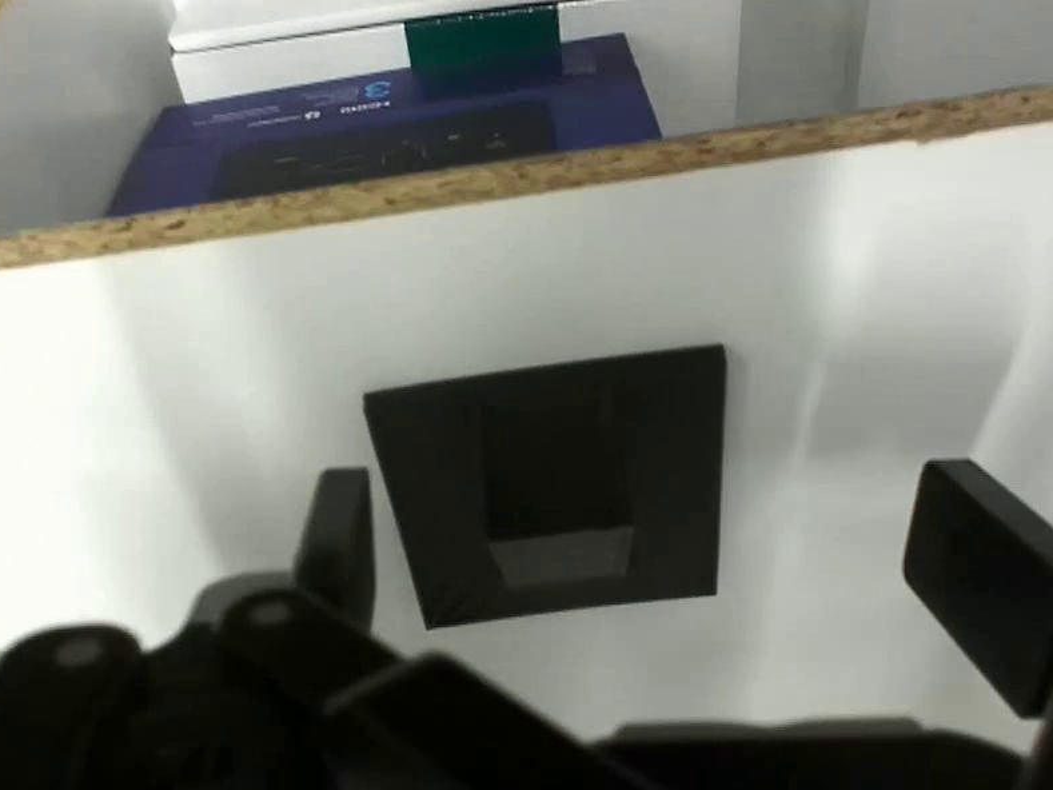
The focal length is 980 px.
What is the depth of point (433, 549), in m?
0.20
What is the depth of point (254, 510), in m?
0.20
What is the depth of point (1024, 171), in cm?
15.5
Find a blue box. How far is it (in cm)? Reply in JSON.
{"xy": [399, 122], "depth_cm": 32.7}
